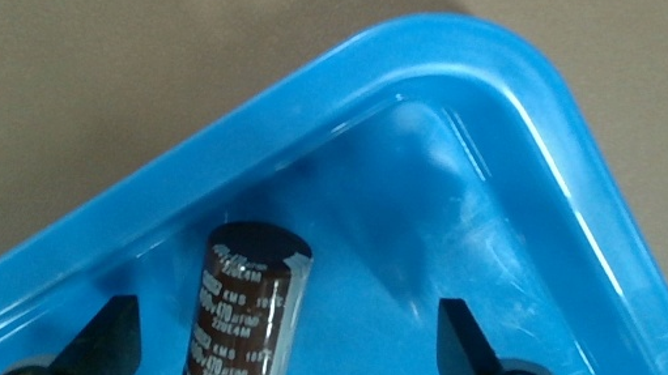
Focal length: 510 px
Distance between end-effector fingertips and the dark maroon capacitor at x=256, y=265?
Distance is 1.9 in.

